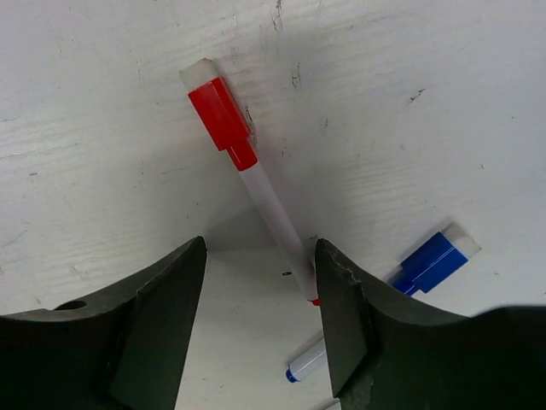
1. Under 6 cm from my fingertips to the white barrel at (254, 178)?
yep
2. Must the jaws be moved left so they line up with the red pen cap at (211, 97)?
yep
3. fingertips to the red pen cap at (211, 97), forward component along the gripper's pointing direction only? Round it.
0.02 m
